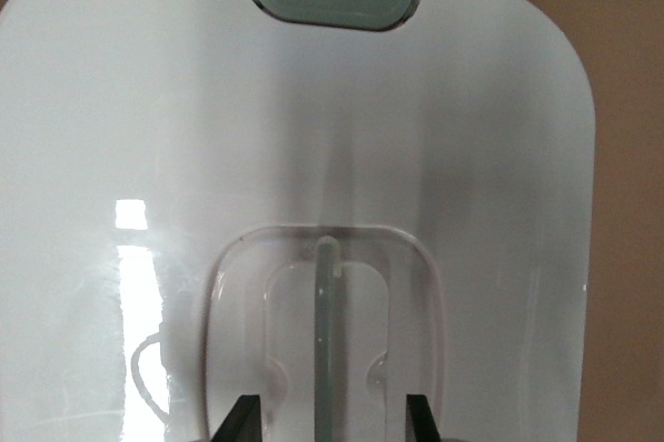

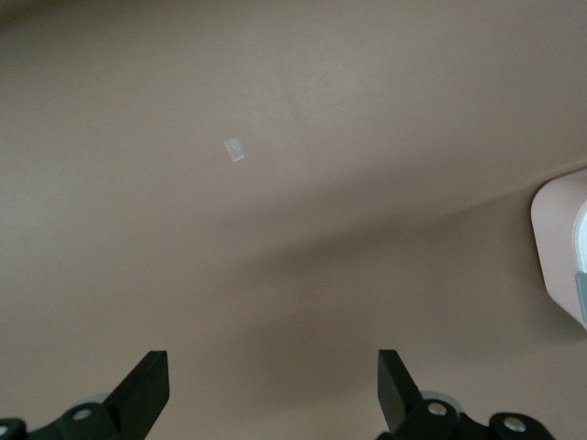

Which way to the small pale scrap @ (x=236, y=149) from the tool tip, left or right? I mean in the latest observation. Left.
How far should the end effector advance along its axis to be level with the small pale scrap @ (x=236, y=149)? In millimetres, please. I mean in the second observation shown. 335 mm.
